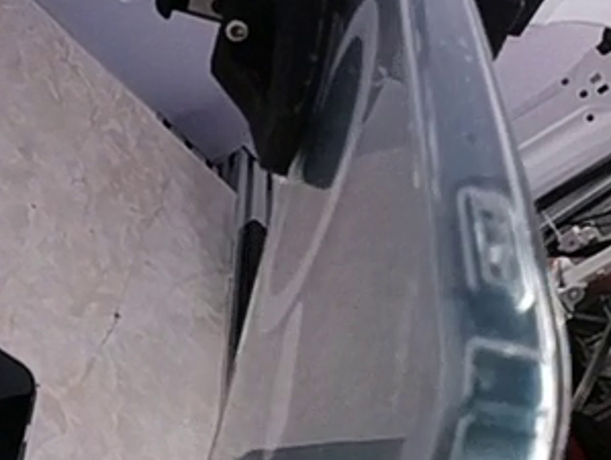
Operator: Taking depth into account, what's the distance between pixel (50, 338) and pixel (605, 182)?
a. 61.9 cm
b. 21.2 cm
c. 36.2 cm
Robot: a
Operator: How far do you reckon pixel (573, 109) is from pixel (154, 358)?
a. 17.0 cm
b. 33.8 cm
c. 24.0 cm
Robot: b
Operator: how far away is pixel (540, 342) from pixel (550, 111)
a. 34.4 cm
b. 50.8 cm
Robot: b
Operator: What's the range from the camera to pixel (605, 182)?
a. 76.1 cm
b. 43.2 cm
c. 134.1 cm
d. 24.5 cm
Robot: a
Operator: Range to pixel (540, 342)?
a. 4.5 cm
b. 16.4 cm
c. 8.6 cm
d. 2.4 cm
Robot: a
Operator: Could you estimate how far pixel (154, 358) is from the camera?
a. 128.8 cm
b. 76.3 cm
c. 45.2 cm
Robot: c
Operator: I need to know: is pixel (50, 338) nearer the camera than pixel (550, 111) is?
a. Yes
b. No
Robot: a
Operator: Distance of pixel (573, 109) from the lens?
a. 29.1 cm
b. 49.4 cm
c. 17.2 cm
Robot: b
